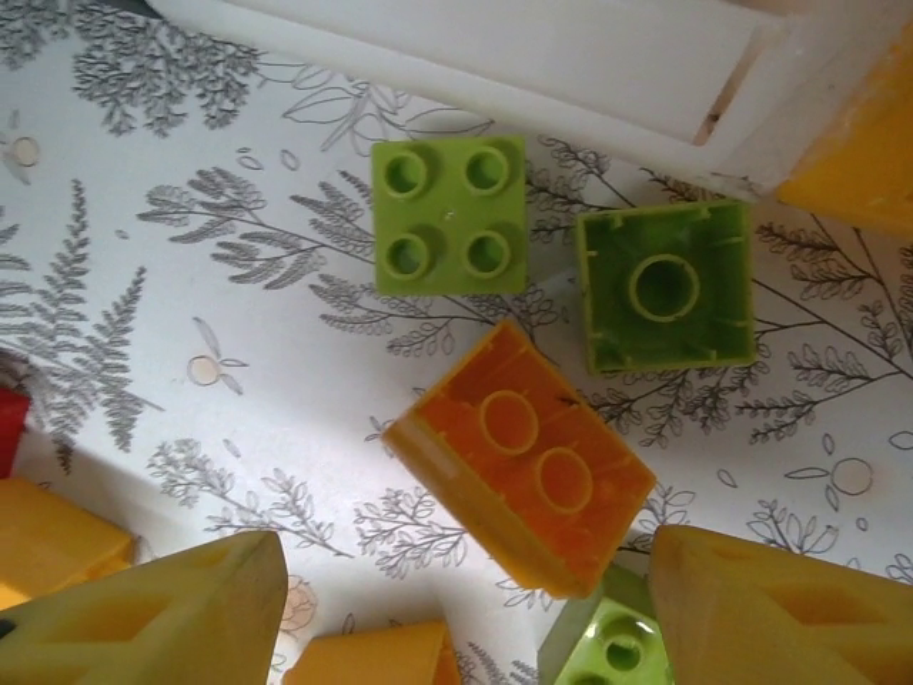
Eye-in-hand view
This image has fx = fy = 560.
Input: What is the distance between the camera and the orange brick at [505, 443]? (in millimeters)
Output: 109 mm
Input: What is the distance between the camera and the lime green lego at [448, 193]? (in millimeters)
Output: 112 mm
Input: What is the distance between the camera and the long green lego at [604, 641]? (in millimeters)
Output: 118 mm
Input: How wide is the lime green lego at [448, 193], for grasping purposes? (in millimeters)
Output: 31 mm
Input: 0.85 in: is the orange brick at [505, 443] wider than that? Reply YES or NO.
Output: YES
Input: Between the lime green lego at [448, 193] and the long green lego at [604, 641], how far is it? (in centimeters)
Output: 9.9 cm
